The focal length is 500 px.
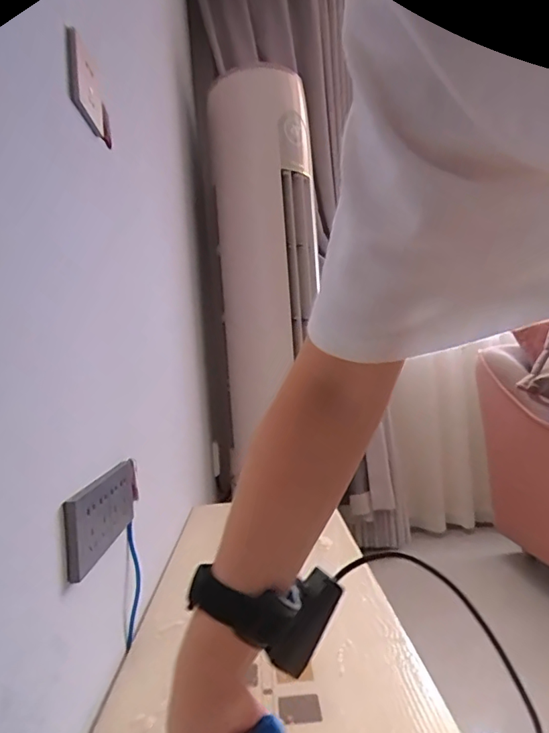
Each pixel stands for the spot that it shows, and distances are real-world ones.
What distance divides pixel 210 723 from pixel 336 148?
2.125 metres

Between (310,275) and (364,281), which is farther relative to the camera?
(310,275)

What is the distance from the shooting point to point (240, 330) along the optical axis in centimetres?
167.5

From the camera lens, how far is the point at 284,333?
170.2 cm

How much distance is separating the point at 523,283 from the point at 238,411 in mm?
1486

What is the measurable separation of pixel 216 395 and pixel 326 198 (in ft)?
3.068

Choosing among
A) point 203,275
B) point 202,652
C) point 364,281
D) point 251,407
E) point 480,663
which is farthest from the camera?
point 203,275

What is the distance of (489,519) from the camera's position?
2.149 m

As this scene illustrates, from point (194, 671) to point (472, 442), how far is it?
2167 millimetres

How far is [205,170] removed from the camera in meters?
2.196

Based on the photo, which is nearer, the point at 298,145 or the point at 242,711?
the point at 242,711

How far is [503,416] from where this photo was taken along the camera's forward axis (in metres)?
2.161

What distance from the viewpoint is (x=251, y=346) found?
1.682 metres

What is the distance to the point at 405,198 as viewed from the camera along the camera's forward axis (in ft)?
0.723

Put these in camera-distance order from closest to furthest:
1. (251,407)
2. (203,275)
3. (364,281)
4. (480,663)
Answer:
(364,281)
(480,663)
(251,407)
(203,275)

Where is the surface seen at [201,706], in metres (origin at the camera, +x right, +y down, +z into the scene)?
(-0.045, 0.207, 0.305)

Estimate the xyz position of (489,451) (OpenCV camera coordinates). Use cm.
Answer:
(93.3, 36.9, 217.0)

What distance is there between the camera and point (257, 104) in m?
1.782

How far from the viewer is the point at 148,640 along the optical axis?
25.15 inches

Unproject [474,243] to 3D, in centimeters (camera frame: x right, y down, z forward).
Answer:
(9.2, -5.7, 23.1)

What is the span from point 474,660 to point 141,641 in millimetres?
959

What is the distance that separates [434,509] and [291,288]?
3.942ft

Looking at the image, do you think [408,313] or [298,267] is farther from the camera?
[298,267]
